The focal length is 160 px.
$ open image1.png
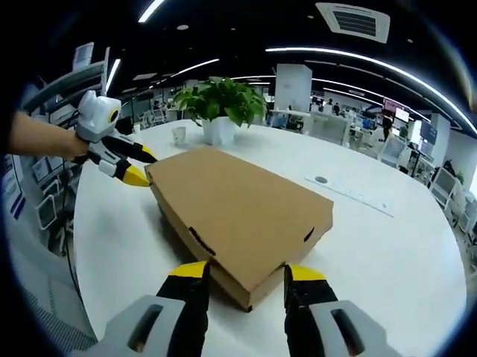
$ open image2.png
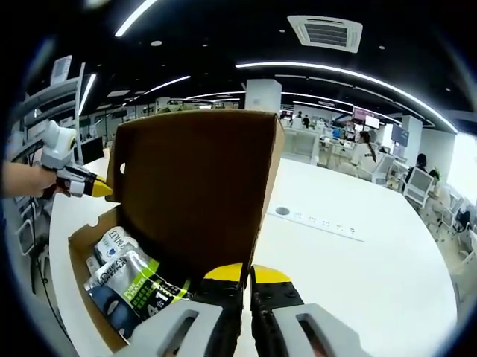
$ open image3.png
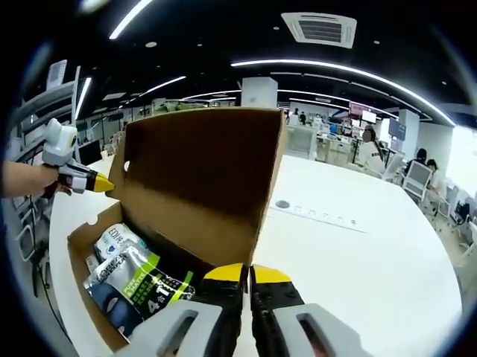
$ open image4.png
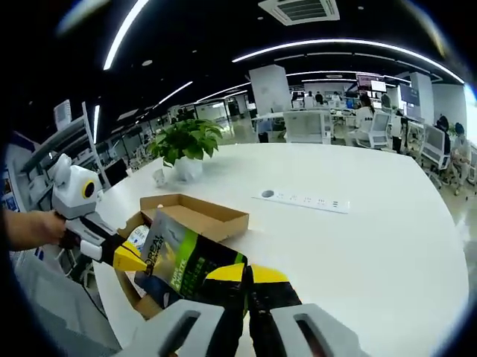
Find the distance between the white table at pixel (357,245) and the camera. 10.0 inches
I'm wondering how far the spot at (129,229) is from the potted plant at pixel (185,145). 17.1 inches
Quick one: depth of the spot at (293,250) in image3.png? 11.2 inches
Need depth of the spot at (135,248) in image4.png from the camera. 6.8 inches
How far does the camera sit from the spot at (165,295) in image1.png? 2.4 inches
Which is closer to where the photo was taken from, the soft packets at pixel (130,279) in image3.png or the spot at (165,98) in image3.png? the soft packets at pixel (130,279) in image3.png
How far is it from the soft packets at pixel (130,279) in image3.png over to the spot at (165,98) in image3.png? 283.5 inches
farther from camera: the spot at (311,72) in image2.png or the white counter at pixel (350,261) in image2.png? the spot at (311,72) in image2.png
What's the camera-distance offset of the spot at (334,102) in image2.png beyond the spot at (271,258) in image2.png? 181.0 inches
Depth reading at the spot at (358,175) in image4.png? 18.6 inches
